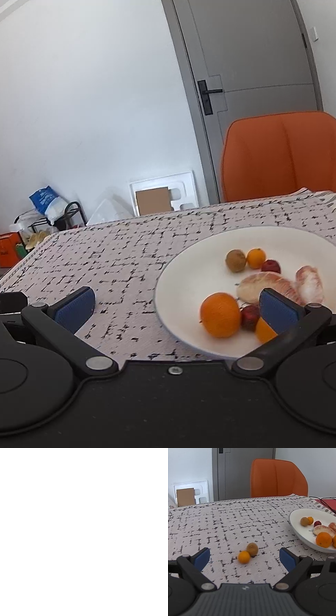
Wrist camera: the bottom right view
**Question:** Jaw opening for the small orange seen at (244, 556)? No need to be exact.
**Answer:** About 1 inch

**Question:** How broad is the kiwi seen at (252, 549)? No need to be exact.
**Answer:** About 1 inch

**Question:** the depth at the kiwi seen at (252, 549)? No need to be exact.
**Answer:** About 10 inches

